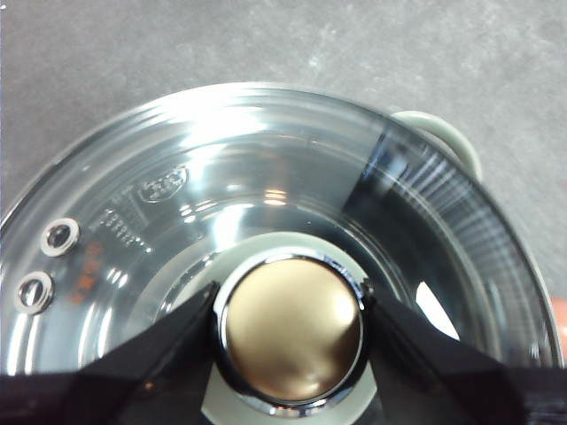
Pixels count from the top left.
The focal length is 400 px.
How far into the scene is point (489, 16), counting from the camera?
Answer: Around 17.7 inches.
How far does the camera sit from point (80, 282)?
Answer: Roughly 7.3 inches from the viewpoint.
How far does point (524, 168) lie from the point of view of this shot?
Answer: Depth: 15.1 inches.
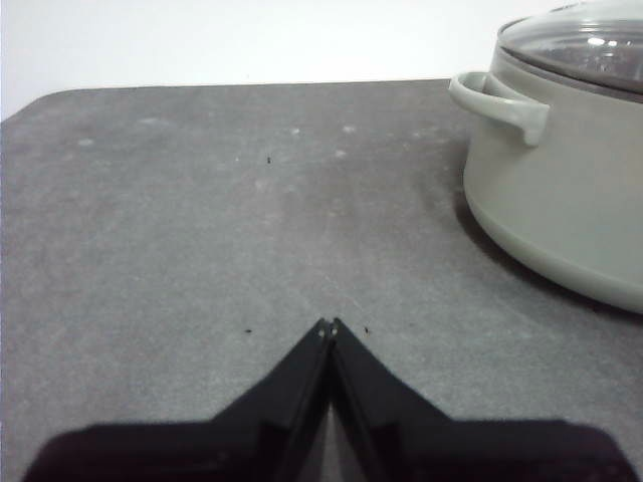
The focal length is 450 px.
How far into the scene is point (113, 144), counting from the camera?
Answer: Around 20.7 inches.
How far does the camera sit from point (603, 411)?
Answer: Roughly 9.3 inches from the viewpoint.
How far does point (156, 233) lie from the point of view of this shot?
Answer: Depth: 14.7 inches.
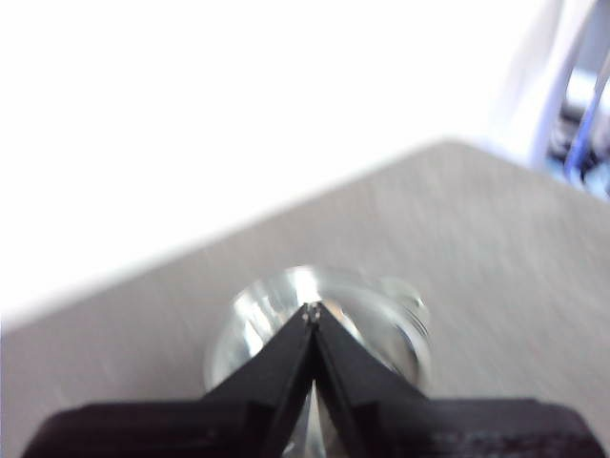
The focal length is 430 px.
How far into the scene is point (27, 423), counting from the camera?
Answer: Around 21.5 inches.
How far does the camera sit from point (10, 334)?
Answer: Roughly 26.0 inches from the viewpoint.
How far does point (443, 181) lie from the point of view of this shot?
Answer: Depth: 37.6 inches.
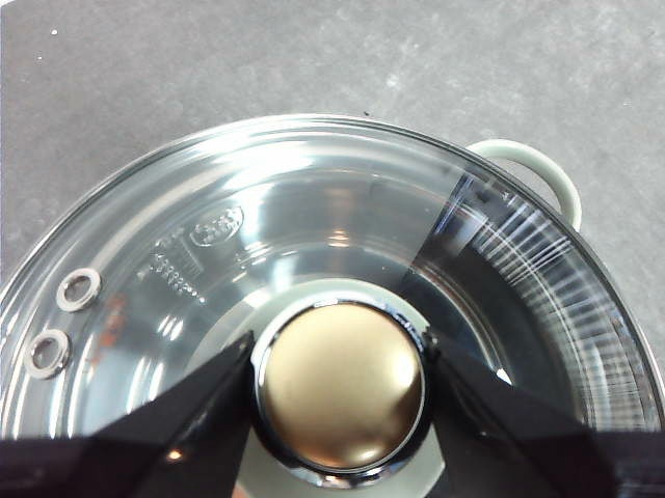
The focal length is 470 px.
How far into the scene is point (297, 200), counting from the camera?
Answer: Around 7.8 inches.
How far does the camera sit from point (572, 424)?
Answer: Roughly 3.2 inches from the viewpoint.
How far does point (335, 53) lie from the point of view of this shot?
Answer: Depth: 16.2 inches.
